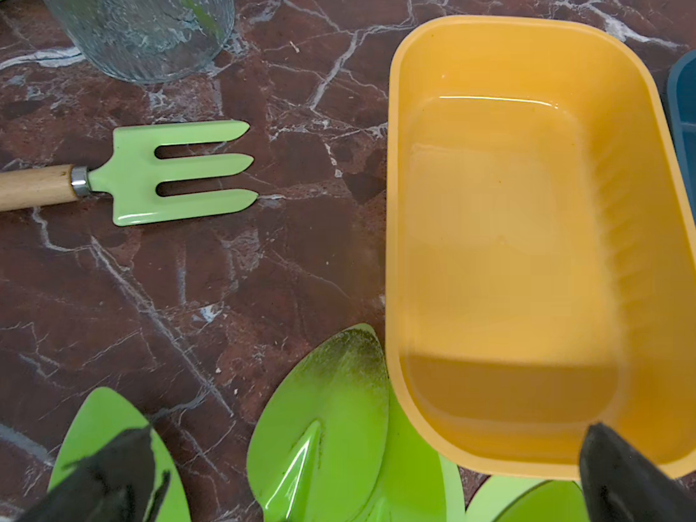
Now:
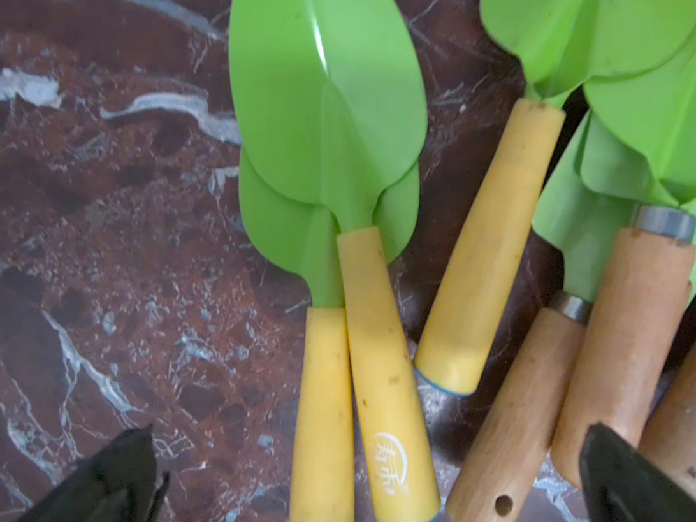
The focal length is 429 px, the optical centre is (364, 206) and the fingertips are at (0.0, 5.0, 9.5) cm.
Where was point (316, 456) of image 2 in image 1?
out of view
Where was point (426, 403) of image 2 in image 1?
out of view
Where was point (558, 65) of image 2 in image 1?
[289, 512]
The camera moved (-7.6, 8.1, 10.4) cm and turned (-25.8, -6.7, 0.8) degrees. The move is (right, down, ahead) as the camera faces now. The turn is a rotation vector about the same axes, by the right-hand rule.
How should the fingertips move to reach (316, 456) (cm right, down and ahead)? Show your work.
Match in image 1: out of view, so can't triangulate
Depth ≈ 15.4 cm
Right of the camera ≈ -1.7 cm
Down from the camera ≈ 8.4 cm
Offset = (right, down, depth) - fingertips = (-1.7, 8.4, 15.4) - (0.0, 5.0, 9.5) = (-1.7, 3.4, 5.9) cm
Between the fingers? no
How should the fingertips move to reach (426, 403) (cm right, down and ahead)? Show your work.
Match in image 1: out of view, so can't triangulate
Depth ≈ 18.1 cm
Right of the camera ≈ 2.6 cm
Down from the camera ≈ 7.8 cm
Offset = (right, down, depth) - fingertips = (2.6, 7.8, 18.1) - (0.0, 5.0, 9.5) = (2.6, 2.8, 8.6) cm
Between the fingers? no
